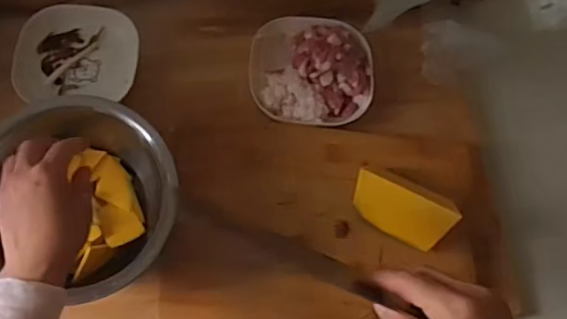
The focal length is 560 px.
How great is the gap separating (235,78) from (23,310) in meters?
0.372

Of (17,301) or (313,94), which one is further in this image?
(313,94)

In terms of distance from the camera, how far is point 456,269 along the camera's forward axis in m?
0.627

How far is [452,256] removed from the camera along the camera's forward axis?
0.630 m

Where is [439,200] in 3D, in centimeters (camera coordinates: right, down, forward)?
(15.7, 4.2, 60.4)

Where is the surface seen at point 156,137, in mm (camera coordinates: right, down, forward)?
(-127, -22, 556)

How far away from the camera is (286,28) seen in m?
0.708

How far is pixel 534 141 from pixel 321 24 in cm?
45.5

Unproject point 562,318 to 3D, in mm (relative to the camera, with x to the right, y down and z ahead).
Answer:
(429, 248, 943)

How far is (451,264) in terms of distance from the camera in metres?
0.625

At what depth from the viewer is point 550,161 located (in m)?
0.952

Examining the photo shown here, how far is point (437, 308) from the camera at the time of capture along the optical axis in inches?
16.02

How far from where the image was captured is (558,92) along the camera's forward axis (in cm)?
98.1

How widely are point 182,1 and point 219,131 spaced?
196 millimetres

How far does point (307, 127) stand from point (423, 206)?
15.6 cm

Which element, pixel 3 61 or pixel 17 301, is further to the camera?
pixel 3 61

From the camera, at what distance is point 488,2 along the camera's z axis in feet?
2.574

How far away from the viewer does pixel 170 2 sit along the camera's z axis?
2.317ft

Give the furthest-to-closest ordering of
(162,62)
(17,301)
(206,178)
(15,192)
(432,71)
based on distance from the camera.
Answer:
(432,71), (162,62), (206,178), (15,192), (17,301)

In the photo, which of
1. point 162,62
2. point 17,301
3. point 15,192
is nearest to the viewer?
point 17,301

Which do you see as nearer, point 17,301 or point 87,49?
point 17,301

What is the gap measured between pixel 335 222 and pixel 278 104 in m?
0.150

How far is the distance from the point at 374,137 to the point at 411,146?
0.041 meters
